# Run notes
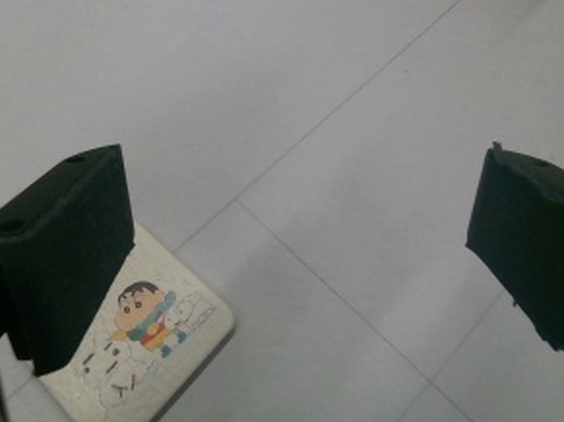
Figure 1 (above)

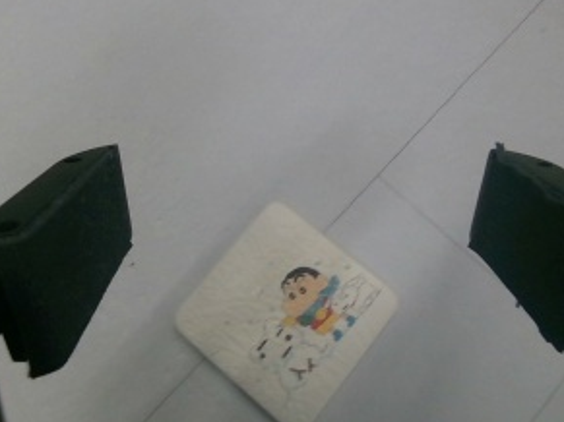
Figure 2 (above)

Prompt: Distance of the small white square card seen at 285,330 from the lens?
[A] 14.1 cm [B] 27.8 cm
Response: A

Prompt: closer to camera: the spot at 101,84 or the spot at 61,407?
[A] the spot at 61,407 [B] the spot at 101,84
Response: A

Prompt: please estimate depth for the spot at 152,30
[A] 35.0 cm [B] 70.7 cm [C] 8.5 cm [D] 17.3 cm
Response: D

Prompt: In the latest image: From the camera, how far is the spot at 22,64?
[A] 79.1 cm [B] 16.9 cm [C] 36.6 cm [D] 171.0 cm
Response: B

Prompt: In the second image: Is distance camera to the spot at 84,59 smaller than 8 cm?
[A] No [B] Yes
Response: A

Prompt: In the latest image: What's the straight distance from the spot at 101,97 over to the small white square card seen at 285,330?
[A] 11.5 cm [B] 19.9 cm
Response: A

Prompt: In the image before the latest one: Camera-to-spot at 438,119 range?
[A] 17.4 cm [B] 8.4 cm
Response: A

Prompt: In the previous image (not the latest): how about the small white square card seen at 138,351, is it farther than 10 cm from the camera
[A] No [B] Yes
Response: B

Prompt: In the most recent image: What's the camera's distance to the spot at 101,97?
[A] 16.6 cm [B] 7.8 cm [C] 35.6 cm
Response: A

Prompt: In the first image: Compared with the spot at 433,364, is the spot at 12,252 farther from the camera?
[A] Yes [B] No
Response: B

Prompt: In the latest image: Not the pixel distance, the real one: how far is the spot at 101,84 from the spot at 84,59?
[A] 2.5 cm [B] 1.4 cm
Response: B

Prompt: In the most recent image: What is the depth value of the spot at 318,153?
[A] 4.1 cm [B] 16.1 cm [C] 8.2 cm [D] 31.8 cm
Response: B

